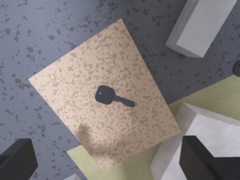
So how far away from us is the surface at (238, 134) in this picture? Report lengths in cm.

19.2 centimeters

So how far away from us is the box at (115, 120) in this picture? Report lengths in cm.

17.9 centimeters

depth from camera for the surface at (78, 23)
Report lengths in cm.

18.4 centimeters

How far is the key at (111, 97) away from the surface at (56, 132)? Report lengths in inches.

5.5 inches

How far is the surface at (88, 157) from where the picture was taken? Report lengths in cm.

25.0 centimeters

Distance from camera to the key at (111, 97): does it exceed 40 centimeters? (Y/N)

N

